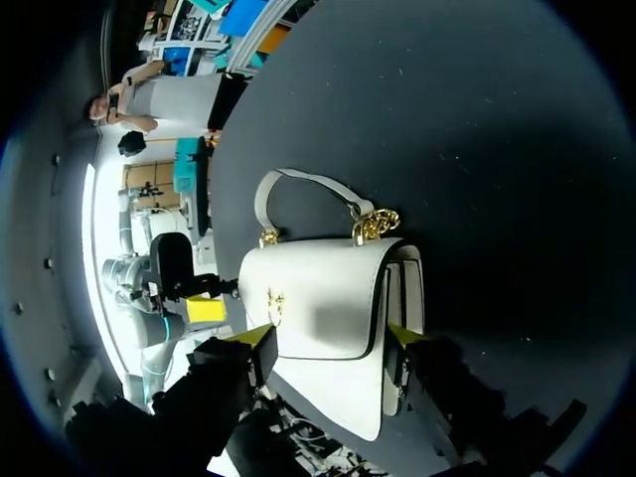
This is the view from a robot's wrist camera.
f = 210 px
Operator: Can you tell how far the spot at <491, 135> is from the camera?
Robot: Roughly 7.6 centimeters from the viewpoint.
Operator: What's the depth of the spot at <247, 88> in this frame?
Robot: I'd estimate 33.5 centimeters.
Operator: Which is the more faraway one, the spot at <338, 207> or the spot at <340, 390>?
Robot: The spot at <338, 207> is further.
